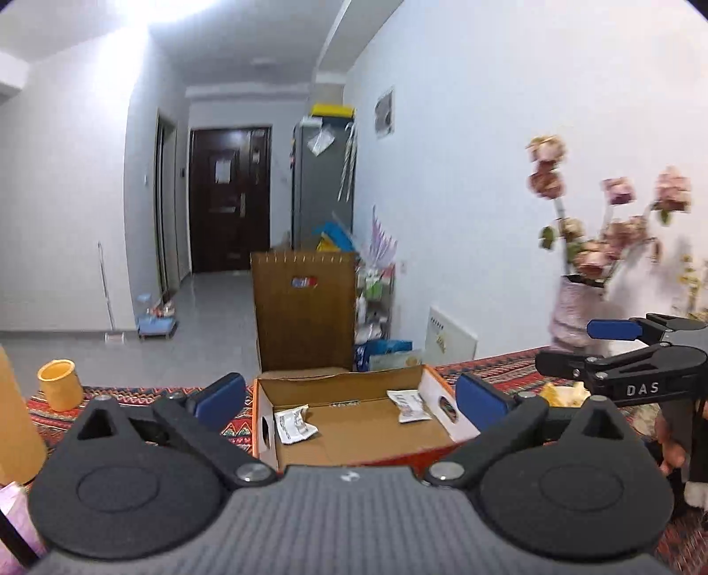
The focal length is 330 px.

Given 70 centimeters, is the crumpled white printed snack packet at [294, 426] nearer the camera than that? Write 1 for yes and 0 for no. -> 1
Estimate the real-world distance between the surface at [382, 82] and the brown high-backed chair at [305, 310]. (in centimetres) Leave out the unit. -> 189
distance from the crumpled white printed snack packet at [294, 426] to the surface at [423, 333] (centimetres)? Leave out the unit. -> 135
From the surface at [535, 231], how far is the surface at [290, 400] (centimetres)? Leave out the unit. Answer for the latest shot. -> 88
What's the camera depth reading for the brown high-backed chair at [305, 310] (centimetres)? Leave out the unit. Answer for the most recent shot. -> 122
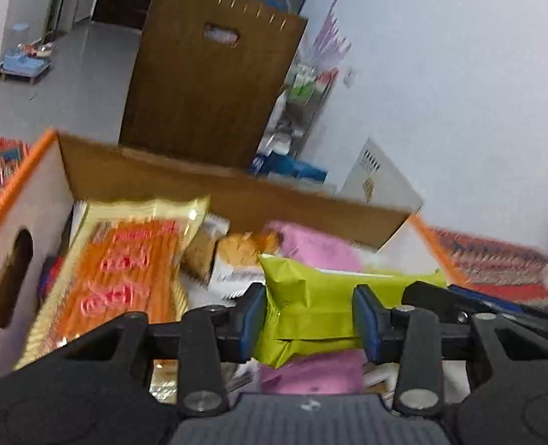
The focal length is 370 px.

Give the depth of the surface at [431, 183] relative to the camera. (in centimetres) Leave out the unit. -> 102
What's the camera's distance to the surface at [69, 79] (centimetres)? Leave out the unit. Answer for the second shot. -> 215
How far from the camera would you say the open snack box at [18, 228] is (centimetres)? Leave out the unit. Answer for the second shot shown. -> 18
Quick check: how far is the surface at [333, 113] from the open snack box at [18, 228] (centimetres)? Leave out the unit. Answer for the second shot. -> 164
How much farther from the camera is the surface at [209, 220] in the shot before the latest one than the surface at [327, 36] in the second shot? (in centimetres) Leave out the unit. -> 241
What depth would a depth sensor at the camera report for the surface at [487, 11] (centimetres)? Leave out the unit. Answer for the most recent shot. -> 84
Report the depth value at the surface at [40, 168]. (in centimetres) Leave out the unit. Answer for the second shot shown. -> 21
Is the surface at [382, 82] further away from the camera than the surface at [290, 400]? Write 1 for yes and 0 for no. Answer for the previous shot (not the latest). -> 1
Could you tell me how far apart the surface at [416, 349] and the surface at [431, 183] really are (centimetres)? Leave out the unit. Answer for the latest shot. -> 105
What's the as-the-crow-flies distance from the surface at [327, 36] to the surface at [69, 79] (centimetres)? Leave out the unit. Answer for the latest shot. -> 174
